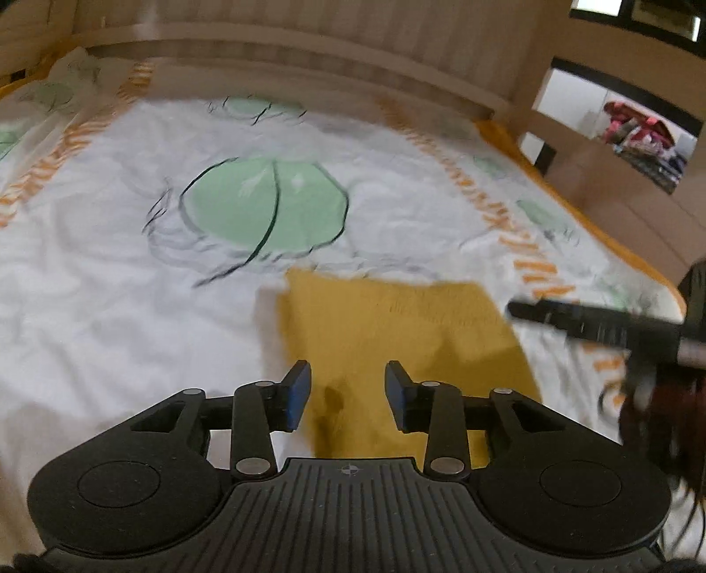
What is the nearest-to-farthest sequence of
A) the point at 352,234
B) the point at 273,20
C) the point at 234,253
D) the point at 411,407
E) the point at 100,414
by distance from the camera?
the point at 411,407, the point at 100,414, the point at 234,253, the point at 352,234, the point at 273,20

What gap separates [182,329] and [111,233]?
0.504ft

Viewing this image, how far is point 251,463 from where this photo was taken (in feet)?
0.203

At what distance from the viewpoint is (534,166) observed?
2.988 feet

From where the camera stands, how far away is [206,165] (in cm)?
40.9

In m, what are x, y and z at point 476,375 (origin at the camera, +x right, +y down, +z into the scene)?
(0.091, 0.058, 0.218)

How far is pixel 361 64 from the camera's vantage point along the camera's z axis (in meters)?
0.931

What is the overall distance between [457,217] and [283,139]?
343 millimetres

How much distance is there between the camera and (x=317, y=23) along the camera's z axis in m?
0.803

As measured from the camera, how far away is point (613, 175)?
672 millimetres

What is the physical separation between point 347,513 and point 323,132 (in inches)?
26.68

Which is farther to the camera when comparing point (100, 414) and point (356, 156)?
point (356, 156)

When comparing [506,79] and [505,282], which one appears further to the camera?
[506,79]

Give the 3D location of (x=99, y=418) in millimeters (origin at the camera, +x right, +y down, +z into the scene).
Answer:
(-152, 76, 145)

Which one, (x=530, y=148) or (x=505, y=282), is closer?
(x=505, y=282)

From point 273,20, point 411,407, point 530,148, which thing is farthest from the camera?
point 530,148

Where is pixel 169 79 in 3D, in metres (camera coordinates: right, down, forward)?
(-0.518, -0.618, 0.686)

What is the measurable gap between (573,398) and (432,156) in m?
0.570

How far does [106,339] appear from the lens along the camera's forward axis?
185 mm

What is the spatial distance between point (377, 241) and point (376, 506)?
340mm

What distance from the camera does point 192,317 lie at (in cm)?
22.7

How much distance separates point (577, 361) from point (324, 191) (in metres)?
0.388

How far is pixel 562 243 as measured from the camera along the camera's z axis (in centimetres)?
55.6
